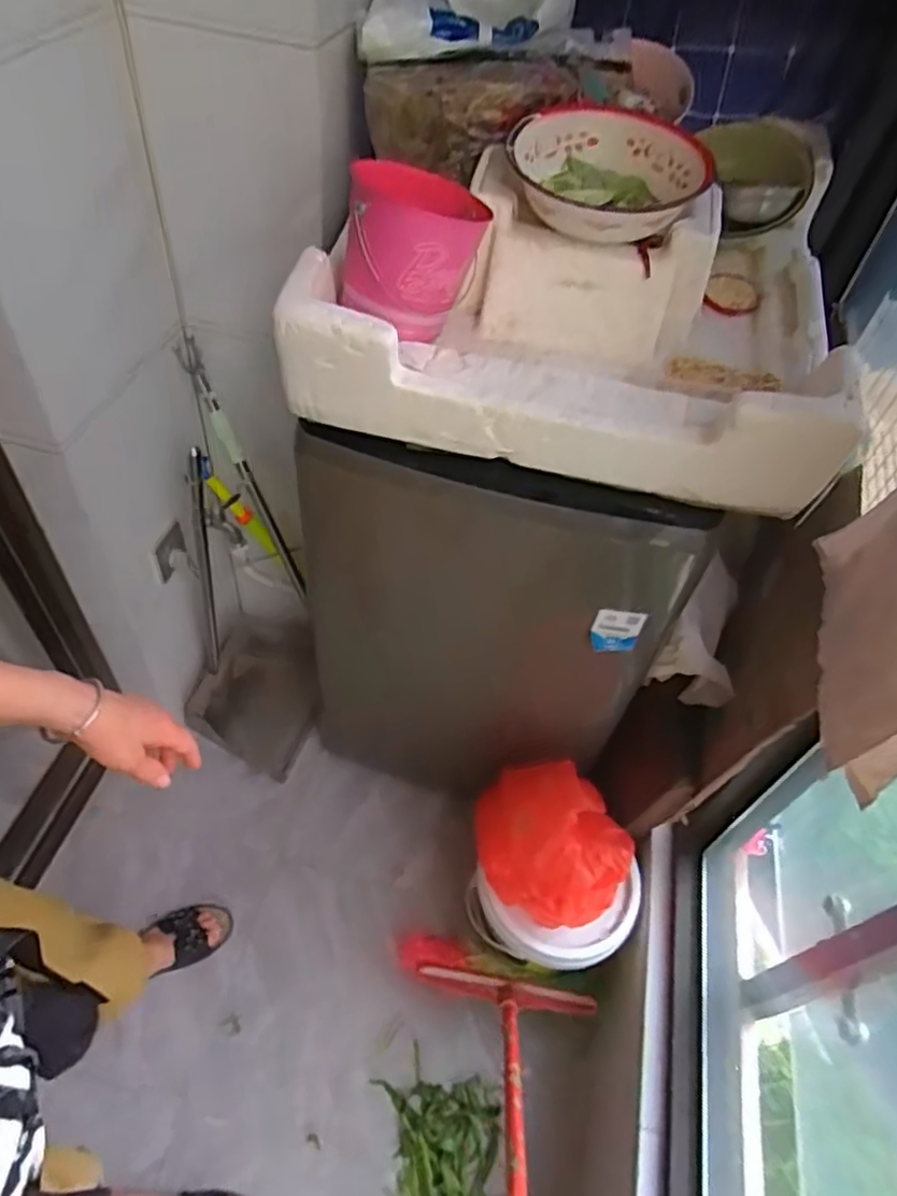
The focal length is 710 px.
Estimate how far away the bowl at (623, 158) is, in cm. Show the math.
Opposite edges: (505, 146), (714, 182)
Physical size ≈ 25.0 cm
Size in pixels = √((714 - 505)² + (182 - 146)²) = 212 px
Distance = focal length × physical size / size in pixels = 710 × 25.0 / 212 = 83.7 cm
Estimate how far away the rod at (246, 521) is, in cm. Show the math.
Opposite edges: (210, 475), (275, 557)
Physical size ≈ 20.2 cm
Size in pixels = √((275 - 210)² + (557 - 475)²) = 105 px
Distance = focal length × physical size / size in pixels = 710 × 20.2 / 105 = 136.6 cm
